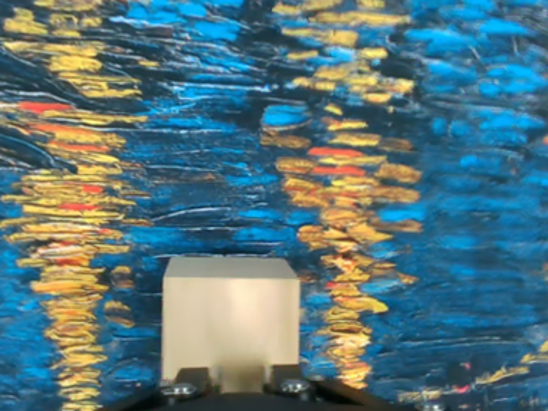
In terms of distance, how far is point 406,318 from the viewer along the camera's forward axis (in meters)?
0.346

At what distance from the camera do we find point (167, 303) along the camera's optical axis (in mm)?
274

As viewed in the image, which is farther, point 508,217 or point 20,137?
point 508,217

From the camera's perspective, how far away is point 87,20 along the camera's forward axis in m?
0.316

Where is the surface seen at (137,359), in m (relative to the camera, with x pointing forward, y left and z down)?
(0.333, 0.071, 0.080)

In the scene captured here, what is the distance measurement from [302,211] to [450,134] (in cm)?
8.6

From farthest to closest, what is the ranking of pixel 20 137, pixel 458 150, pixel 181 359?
pixel 458 150 > pixel 20 137 > pixel 181 359

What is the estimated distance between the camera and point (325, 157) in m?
0.335

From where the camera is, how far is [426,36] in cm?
33.6

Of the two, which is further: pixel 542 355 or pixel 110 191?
pixel 542 355

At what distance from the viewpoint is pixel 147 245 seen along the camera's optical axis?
32.8cm

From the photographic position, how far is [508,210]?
348mm

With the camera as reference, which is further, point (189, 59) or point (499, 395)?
point (499, 395)

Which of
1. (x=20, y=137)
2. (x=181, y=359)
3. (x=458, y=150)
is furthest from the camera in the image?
(x=458, y=150)

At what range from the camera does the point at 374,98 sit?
0.335 m

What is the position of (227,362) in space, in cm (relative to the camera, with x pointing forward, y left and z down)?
(27.8, 2.0, 6.8)

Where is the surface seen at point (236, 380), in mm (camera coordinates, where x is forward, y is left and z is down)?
(279, 16, 75)

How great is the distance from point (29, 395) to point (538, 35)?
32.0 centimetres

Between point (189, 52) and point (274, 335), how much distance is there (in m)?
0.146

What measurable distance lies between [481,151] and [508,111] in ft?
0.081

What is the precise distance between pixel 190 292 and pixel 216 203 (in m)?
0.068

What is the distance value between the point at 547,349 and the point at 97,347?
23.9 cm

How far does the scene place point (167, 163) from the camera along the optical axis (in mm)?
326
